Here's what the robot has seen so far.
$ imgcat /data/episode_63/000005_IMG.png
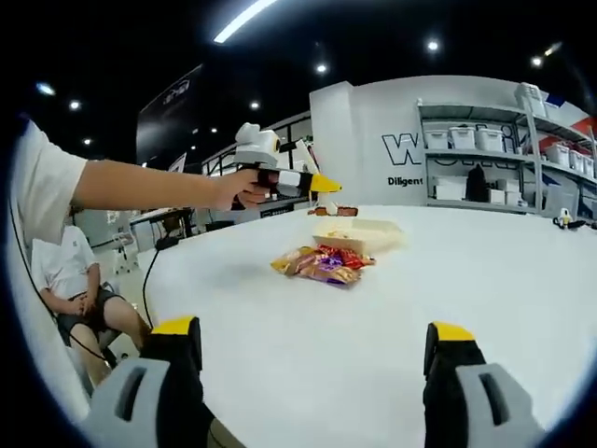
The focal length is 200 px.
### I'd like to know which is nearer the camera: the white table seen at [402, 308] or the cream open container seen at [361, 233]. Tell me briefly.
Should be the white table.

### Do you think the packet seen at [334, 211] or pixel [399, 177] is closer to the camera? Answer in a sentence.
I'd say the packet seen at [334, 211].

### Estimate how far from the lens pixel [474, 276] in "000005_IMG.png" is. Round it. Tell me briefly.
Somewhere near 21 centimeters.

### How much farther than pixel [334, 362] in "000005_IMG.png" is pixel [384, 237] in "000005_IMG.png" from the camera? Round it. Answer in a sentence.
Pixel [384, 237] in "000005_IMG.png" is farther by 23 centimeters.

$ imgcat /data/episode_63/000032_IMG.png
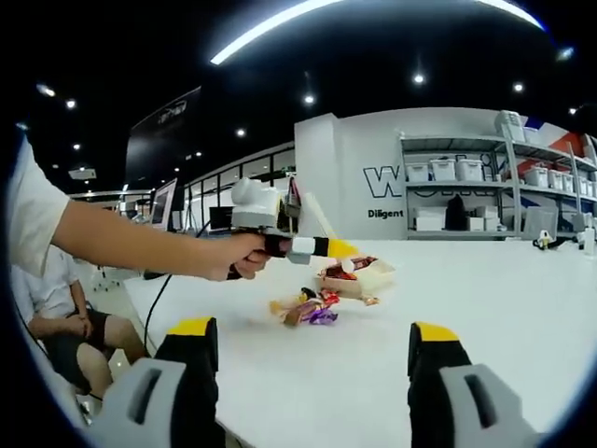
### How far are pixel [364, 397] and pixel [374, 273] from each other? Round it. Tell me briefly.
About 39 centimeters apart.

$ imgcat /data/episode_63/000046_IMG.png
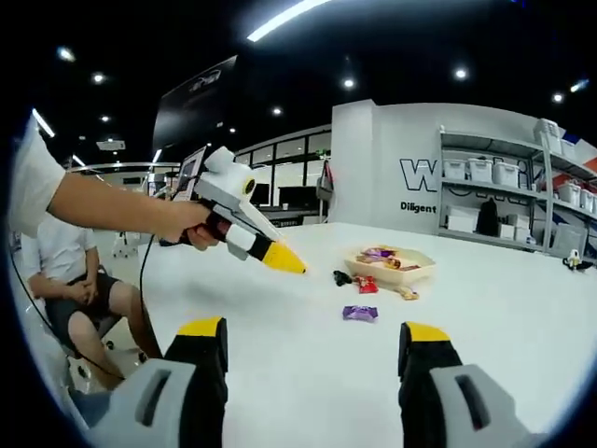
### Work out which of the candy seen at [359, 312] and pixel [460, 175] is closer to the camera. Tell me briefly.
The candy seen at [359, 312], I think.

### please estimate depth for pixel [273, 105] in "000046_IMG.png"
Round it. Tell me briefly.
Close to 313 centimeters.

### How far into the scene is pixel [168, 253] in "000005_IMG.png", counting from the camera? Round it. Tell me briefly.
Somewhere near 48 centimeters.

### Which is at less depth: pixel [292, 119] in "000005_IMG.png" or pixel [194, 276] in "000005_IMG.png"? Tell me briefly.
Pixel [194, 276] in "000005_IMG.png", I think.

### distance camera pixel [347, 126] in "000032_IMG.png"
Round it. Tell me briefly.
Looks like 273 centimeters.

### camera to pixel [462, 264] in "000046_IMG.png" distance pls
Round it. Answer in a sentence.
The camera is 43 centimeters from pixel [462, 264] in "000046_IMG.png".

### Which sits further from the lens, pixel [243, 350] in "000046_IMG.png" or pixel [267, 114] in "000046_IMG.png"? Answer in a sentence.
Pixel [267, 114] in "000046_IMG.png" is the farther one.

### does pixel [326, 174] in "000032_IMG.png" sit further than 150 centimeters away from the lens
yes

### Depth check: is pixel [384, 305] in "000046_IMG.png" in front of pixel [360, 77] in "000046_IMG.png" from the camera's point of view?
yes

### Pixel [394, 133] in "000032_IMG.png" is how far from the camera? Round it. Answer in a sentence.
It's about 241 centimeters away.

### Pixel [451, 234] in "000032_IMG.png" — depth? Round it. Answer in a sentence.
It's roughly 174 centimeters from the lens.

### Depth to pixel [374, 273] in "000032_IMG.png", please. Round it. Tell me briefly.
49 centimeters, roughly.

